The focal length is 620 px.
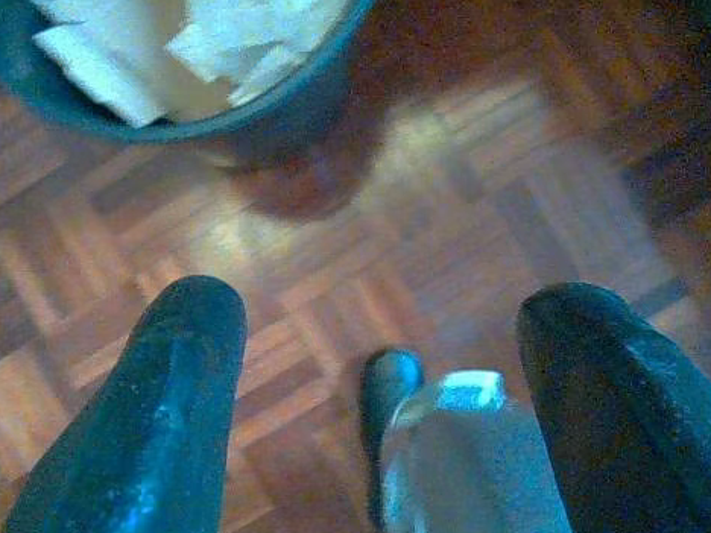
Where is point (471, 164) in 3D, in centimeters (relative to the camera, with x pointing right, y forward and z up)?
(12.0, 64.7, 10.6)

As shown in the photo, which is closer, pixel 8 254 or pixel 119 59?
pixel 119 59

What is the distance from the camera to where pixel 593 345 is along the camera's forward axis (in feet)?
0.261

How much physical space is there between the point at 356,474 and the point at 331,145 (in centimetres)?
35.7

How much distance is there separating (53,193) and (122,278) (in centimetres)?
12.7

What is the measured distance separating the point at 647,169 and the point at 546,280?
6.04 inches

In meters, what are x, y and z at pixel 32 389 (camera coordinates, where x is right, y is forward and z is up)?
(-0.370, 0.680, -0.141)

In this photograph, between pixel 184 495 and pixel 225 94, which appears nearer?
pixel 184 495

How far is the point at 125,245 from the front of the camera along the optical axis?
0.680m

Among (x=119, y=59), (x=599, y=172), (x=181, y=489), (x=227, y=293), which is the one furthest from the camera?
(x=599, y=172)

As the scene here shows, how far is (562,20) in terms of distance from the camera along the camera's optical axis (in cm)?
64.2

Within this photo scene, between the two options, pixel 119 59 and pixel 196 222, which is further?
pixel 196 222

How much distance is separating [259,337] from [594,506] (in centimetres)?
60.8

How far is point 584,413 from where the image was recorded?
0.263 ft

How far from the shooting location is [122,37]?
0.496m

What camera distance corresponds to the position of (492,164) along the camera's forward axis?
0.646m

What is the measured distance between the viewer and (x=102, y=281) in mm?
680

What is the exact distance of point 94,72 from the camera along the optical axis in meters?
0.464

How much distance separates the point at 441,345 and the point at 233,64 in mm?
347

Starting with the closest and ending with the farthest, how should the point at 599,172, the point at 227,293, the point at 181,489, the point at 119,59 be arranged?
the point at 181,489, the point at 227,293, the point at 119,59, the point at 599,172

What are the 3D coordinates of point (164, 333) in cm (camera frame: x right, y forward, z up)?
(-2.4, 7.4, -0.8)

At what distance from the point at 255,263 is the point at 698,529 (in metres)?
0.629

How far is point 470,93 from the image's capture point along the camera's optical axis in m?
0.649
